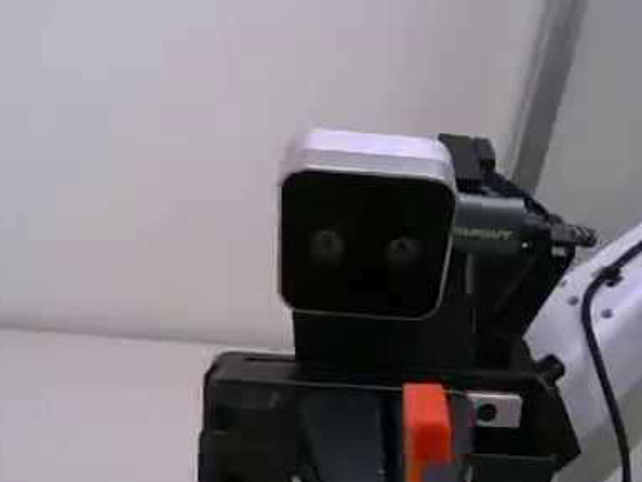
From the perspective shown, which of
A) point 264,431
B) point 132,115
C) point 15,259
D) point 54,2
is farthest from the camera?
point 15,259

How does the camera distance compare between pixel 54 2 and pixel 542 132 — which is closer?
pixel 54 2

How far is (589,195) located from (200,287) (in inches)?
22.41

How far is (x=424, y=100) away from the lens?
2.852ft

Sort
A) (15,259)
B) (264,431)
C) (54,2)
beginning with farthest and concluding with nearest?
(15,259)
(54,2)
(264,431)

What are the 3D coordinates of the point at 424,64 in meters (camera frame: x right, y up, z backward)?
(0.135, 0.227, -0.852)

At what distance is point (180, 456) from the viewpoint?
73.1cm

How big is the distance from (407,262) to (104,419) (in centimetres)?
70.4

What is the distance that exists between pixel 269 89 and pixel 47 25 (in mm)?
260

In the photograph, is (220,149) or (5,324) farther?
(5,324)

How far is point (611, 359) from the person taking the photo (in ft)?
1.022

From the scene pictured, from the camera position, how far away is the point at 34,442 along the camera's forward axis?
72.7 cm

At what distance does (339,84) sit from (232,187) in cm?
19.6

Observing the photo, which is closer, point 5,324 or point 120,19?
point 120,19

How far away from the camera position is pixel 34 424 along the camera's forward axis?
29.76 inches

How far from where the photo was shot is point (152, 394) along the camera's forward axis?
2.743 ft

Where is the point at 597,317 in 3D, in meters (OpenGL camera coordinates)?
(0.139, -0.038, -0.313)

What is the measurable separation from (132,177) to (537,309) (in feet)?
2.290

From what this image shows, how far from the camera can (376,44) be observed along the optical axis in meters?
0.840

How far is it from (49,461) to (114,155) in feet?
1.248

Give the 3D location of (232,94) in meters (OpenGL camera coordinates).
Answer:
(-0.108, 0.182, -0.852)

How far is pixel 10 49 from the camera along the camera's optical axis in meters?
0.816

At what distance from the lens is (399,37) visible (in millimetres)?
838
